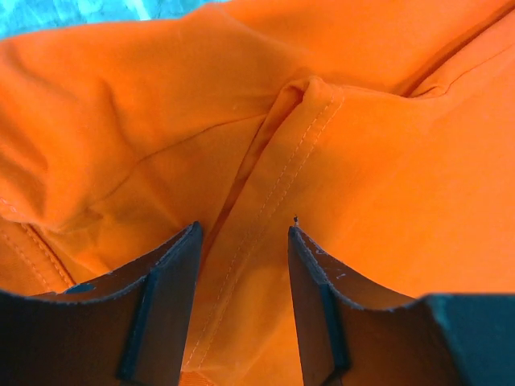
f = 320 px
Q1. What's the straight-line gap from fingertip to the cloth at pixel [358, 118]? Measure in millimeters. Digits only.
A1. 76

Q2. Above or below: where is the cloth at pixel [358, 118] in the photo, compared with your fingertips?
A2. above

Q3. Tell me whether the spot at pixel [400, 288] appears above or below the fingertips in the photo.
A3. below

